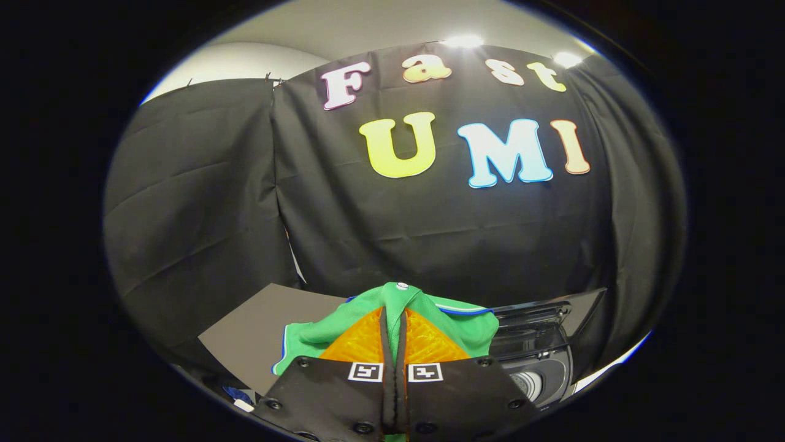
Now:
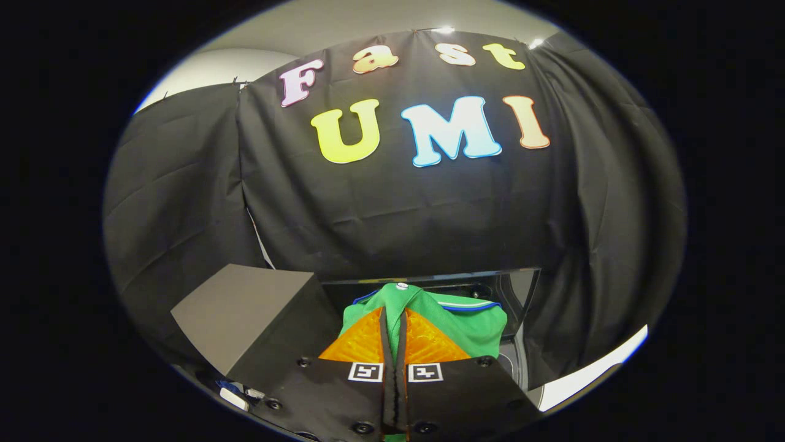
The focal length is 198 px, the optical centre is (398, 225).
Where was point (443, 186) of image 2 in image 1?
[496, 208]
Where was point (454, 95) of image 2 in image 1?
[509, 116]
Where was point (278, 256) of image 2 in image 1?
[313, 270]
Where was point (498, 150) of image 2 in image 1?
[549, 175]
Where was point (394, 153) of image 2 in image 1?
[449, 171]
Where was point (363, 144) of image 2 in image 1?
[417, 159]
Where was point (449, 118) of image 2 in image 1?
[505, 140]
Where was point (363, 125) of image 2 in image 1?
[418, 139]
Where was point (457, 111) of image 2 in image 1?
[513, 133]
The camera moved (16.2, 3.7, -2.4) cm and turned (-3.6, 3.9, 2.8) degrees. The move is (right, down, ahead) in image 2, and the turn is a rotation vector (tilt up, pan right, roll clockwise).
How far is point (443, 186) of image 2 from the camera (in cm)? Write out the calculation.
Match in image 1: (496, 208)
Lens distortion: too large to triangulate
Depth by eye ≈ 75.9 cm
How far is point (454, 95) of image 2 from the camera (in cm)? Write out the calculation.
Match in image 1: (509, 116)
Lens distortion: too large to triangulate
Depth by eye ≈ 62.0 cm
